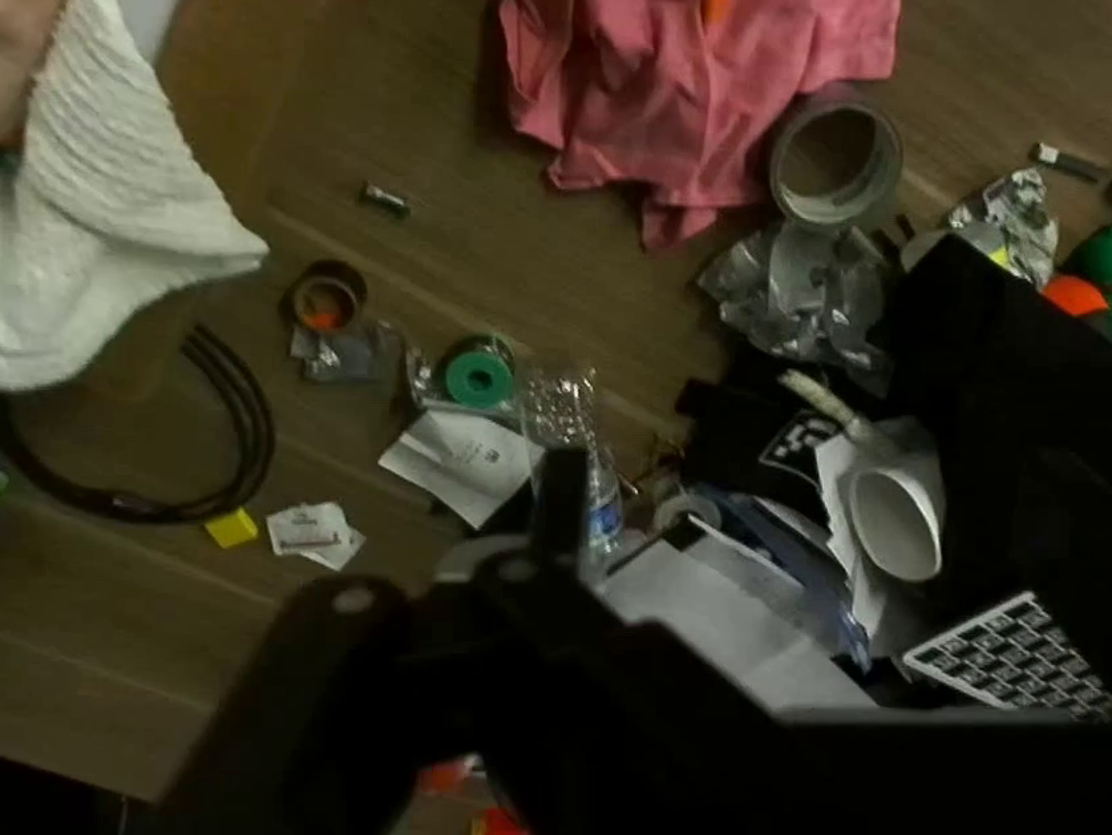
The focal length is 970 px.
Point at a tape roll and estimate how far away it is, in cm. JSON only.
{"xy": [827, 212], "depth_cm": 66.6}
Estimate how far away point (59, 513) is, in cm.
82.0
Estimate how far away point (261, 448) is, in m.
0.784
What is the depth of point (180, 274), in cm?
33.9
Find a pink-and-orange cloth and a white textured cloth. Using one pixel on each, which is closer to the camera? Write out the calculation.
Pink-and-orange cloth: pixel (708, 1), depth ≈ 57.6 cm
White textured cloth: pixel (17, 265), depth ≈ 29.4 cm
Depths: 29.4 < 57.6
Closer to the camera: white textured cloth
